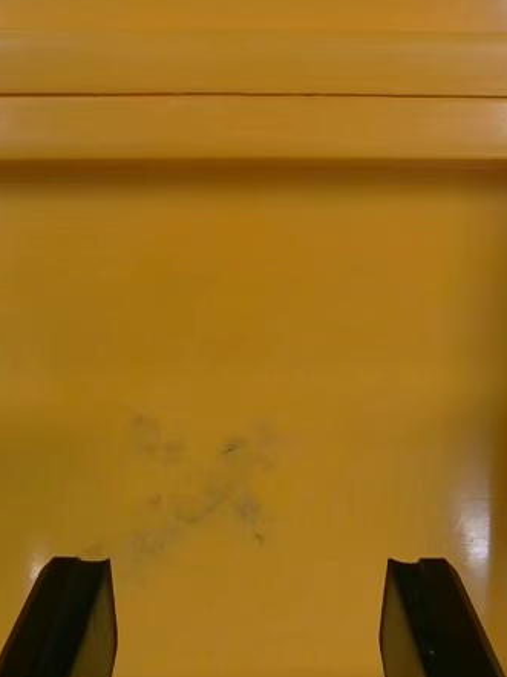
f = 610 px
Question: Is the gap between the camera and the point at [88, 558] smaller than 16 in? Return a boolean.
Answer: true

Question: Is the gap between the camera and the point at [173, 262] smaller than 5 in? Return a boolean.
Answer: false

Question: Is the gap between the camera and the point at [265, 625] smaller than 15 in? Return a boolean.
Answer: true

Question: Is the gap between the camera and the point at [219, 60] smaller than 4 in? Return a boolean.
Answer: false

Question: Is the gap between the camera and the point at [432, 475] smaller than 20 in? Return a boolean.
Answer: true

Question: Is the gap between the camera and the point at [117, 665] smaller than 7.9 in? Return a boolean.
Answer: false

